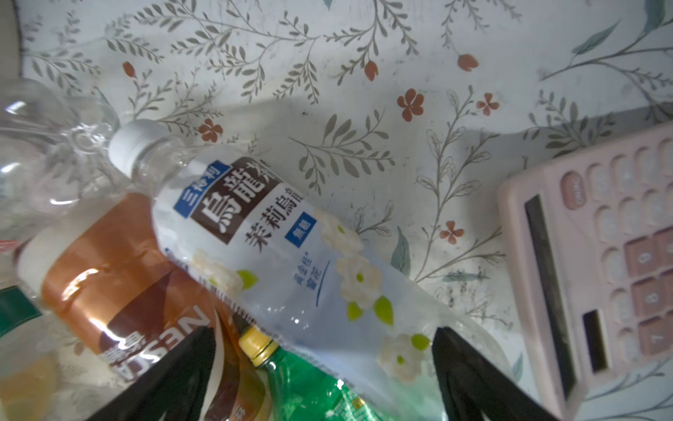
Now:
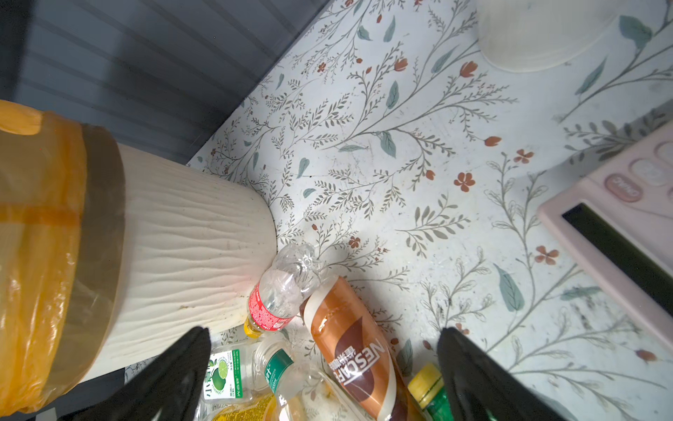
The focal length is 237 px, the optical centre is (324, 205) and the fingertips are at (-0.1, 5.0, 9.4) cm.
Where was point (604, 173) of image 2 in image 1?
[566, 167]
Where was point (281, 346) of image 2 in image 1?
[14, 282]
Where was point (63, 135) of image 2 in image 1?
out of view
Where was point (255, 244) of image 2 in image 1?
out of view
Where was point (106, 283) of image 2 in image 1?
out of view
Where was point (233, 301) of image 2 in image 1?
out of view
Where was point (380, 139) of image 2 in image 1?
out of view
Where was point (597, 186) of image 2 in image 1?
[555, 179]
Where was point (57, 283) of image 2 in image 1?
out of view
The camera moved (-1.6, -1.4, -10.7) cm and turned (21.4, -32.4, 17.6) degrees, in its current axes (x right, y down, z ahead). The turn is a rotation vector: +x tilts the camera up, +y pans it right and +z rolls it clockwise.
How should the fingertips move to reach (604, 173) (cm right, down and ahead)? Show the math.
In image 1: (566, 167)
Lens distortion: small
Corrected for the turn = (566, 167) rotated by (-21.4, 32.4, -17.6) degrees = (1175, 34)
Parallax in x = 1175 - 604 = 571 px
Pixels from centre = 1175 - 324 = 851 px
Depth = (focal length * move right - pixels from centre * move ahead) / parallax = (237 * (-1.6) - 851 * (-10.7)) / 571 = (-379.2 - (-9105.7)) / 571 = 8726.5 / 571 = 15.3 cm
Right of the camera ≈ 18.2 cm
Down from the camera ≈ -1.9 cm
From the fingertips = (right, down, depth) - fingertips = (18.2, -1.9, 15.3) - (-0.1, 5.0, 9.4) = (18.3, -6.9, 5.9) cm
Between the fingers? no
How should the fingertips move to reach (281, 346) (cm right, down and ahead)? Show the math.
In image 1: (14, 282)
Lens distortion: small, but non-square pixels can throw off triangulation
Estimated depth ≈ 29.4 cm
Right of the camera ≈ -5.3 cm
Down from the camera ≈ 16.4 cm
From the fingertips = (right, down, depth) - fingertips = (-5.3, 16.4, 29.4) - (-0.1, 5.0, 9.4) = (-5.2, 11.4, 20.0) cm
Between the fingers? no
